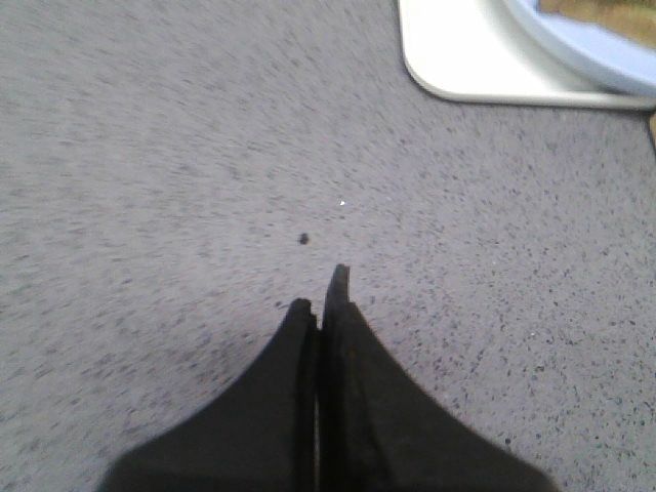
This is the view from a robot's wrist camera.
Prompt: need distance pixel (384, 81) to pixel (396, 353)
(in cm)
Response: About 18.0 centimetres apart.

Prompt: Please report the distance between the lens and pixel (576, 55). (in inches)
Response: Roughly 12.2 inches.

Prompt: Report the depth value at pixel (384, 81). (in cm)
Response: That's 33.5 centimetres.

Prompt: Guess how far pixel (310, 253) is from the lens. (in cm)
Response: It's about 27.4 centimetres away.

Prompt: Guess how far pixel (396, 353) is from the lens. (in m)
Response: Maybe 0.252 metres.

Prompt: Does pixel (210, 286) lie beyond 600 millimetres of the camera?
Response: no

